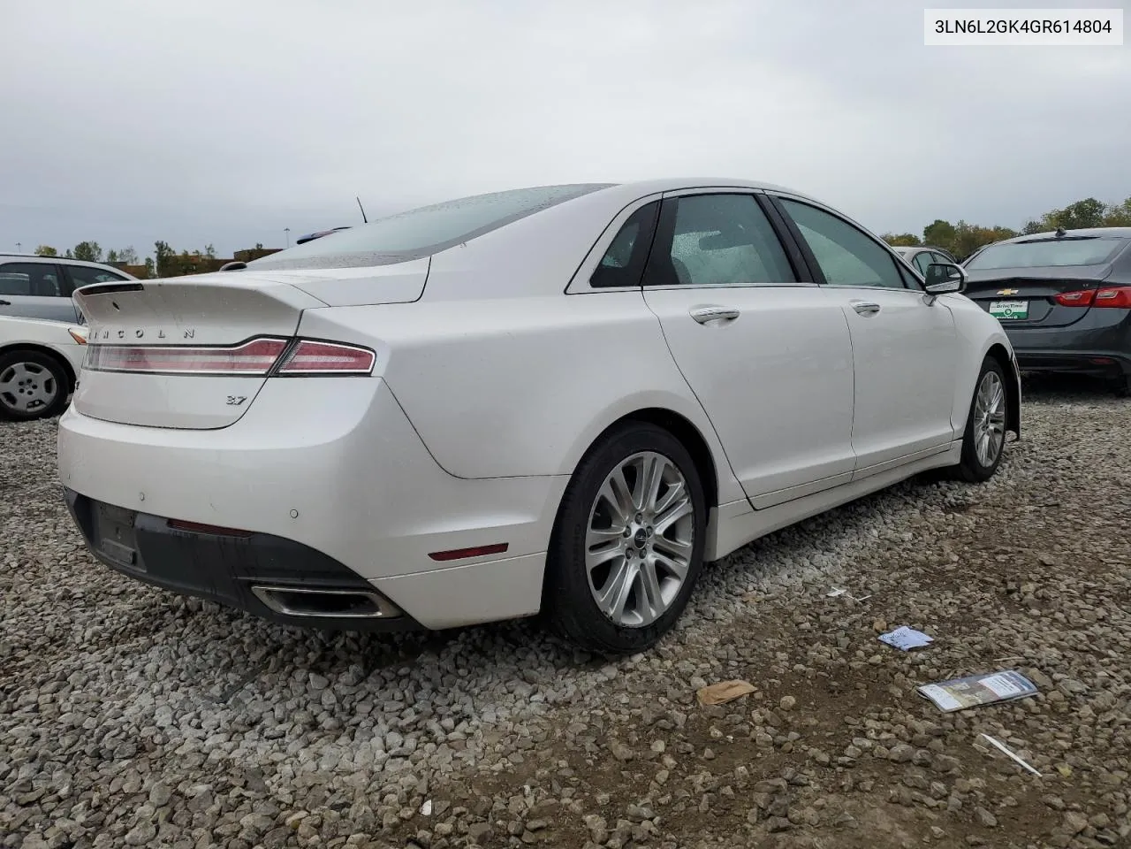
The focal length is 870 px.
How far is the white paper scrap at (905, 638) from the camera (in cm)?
288.3
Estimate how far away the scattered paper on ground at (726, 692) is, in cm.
256.6
